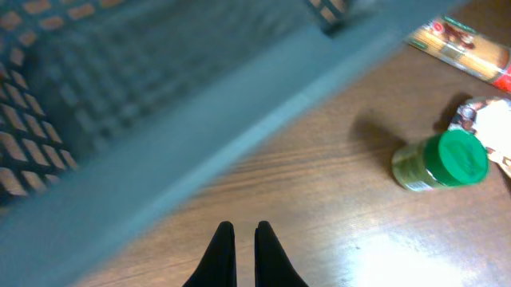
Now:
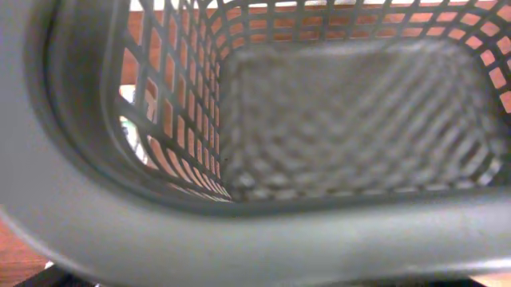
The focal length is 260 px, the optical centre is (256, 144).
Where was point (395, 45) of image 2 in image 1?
out of view
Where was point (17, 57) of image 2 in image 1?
out of view
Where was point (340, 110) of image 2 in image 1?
[186, 42]
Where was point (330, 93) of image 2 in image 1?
[175, 26]
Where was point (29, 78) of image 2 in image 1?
out of view
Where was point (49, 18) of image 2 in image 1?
out of view
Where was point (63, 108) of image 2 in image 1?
out of view
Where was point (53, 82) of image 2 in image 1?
out of view
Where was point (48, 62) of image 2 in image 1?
out of view
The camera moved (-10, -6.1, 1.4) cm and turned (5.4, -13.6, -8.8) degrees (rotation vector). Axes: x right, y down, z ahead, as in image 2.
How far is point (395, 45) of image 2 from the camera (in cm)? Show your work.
Same point in image 1: out of view, so can't triangulate
Depth by eye ≈ 37.7 cm
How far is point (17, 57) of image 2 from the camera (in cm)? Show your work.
Same point in image 1: out of view, so can't triangulate
Depth by eye ≈ 6.6 cm
